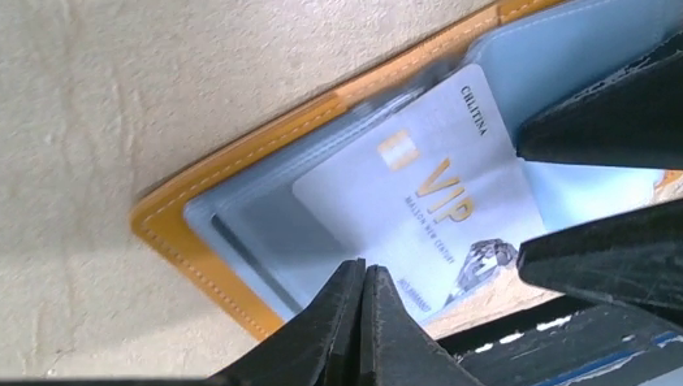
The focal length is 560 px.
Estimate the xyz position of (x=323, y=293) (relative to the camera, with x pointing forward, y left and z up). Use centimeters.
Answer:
(11.7, 0.3, -2.1)

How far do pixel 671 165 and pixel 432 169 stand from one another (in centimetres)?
7.1

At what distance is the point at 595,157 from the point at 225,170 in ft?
0.335

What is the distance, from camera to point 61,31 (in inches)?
4.23

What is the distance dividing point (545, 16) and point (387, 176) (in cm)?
5.6

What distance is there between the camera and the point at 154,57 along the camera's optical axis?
0.116 m

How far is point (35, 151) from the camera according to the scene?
0.122 m

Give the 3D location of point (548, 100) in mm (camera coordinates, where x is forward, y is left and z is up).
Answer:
(149, -57, 25)

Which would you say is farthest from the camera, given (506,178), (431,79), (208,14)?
(506,178)

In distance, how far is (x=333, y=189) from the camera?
0.473ft

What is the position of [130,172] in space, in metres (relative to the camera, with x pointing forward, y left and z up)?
(0.132, 0.048, 0.005)

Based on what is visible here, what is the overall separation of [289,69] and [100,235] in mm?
62

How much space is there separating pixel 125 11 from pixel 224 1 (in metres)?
0.018

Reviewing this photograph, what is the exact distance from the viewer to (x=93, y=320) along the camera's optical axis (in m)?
0.161

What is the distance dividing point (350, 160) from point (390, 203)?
0.020 metres

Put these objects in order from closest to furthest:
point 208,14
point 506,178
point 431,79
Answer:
1. point 208,14
2. point 431,79
3. point 506,178

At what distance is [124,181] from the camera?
133 mm

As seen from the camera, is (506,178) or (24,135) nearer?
(24,135)

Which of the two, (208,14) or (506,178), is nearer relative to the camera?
(208,14)

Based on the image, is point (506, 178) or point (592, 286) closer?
point (592, 286)

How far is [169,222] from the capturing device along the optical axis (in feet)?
0.466

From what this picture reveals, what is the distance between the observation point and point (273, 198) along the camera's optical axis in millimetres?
141

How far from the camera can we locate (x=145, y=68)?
0.383 ft
